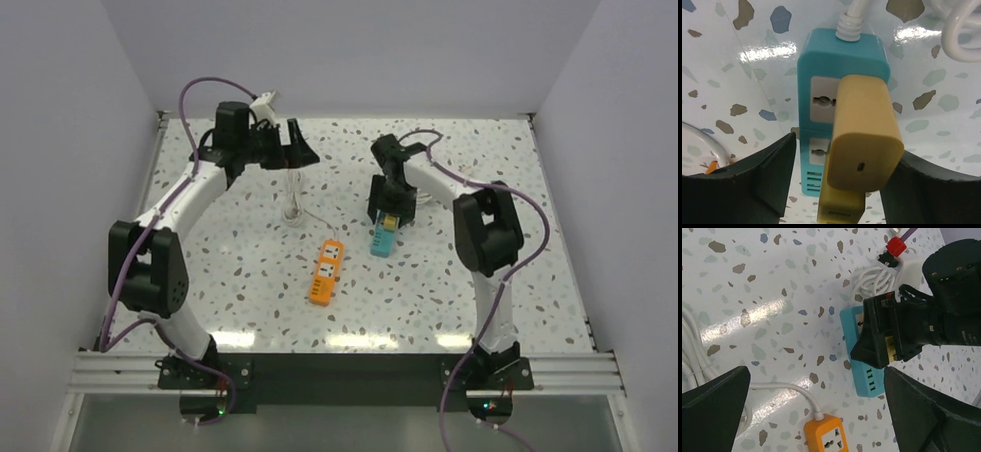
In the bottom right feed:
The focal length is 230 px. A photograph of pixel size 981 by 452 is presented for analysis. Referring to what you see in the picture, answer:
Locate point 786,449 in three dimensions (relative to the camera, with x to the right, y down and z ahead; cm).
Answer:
(-6.4, 15.6, 33.3)

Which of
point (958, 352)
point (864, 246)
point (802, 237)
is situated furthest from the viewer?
point (958, 352)

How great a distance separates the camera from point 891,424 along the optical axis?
1.503 ft

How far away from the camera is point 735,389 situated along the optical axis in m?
0.125

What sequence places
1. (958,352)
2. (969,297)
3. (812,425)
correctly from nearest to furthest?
(969,297)
(812,425)
(958,352)

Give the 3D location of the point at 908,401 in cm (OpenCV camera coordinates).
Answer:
(3.4, 2.8, 10.4)

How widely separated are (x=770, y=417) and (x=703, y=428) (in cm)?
24.4

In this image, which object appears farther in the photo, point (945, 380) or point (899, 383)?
point (945, 380)

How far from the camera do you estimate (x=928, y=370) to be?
549mm

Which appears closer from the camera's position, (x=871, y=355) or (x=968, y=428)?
(x=968, y=428)

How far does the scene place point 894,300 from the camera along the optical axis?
0.304 m

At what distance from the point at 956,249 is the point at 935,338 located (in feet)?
0.356

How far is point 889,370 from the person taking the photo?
13.7cm

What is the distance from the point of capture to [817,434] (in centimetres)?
32.7

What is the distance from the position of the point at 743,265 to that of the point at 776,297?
0.209ft

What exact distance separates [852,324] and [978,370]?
516mm

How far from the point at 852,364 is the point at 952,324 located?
0.624 feet

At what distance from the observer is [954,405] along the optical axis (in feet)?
0.278

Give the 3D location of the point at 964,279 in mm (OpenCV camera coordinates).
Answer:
(121, -55, 208)

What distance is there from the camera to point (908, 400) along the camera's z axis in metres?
0.105

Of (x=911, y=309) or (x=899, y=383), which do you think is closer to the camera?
(x=899, y=383)

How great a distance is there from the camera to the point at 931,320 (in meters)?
0.282

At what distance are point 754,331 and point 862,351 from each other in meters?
0.166
